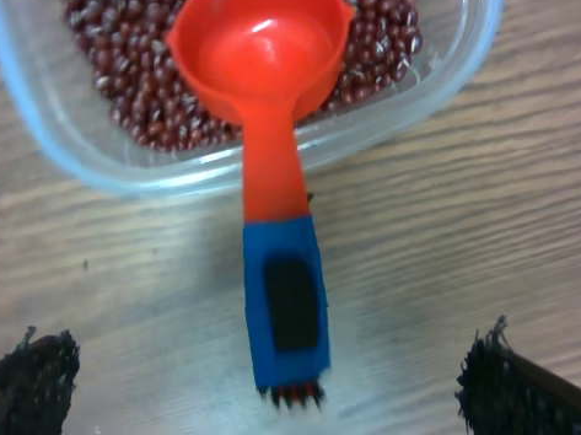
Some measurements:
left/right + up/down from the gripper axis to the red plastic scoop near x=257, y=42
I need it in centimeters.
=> Left by 0.8 cm, then up by 6.6 cm
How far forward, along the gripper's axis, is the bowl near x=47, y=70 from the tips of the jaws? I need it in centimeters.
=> 7.0 cm
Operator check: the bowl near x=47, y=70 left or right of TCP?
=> Left
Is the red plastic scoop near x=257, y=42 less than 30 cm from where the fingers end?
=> Yes
